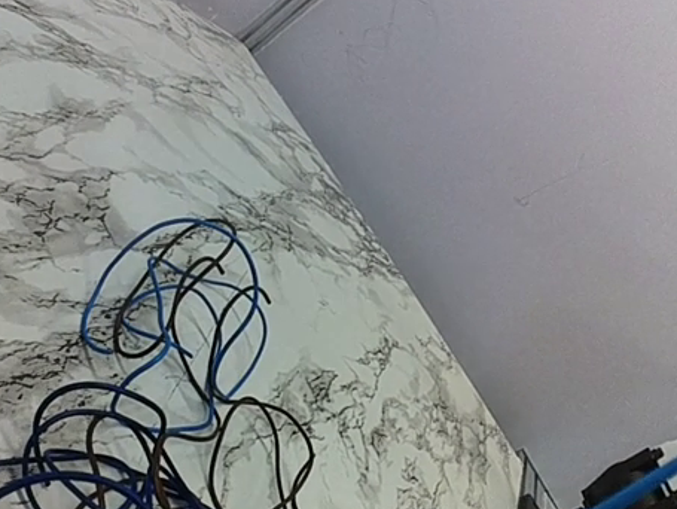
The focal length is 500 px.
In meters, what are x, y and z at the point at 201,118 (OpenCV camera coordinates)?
(-0.113, -0.113, 0.397)

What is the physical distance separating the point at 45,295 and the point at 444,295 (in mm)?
538

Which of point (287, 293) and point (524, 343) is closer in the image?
point (287, 293)

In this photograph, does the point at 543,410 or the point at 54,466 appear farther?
the point at 543,410

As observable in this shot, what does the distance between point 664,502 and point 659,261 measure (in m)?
0.33

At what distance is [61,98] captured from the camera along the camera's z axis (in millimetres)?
246

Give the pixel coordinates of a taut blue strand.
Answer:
(643, 484)

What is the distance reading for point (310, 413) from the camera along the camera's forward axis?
0.27 metres

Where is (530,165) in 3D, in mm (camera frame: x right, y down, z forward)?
(244, -116, 605)

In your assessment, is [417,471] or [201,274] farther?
[417,471]

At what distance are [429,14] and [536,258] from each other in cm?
37.4

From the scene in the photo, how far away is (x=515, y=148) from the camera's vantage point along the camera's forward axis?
612 mm

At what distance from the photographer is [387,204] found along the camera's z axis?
676 millimetres

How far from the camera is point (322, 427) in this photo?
10.36 inches

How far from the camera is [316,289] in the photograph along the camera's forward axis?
375 mm

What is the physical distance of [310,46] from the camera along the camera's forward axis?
72.7cm

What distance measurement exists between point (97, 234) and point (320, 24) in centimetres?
62.0

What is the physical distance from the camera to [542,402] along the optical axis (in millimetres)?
592
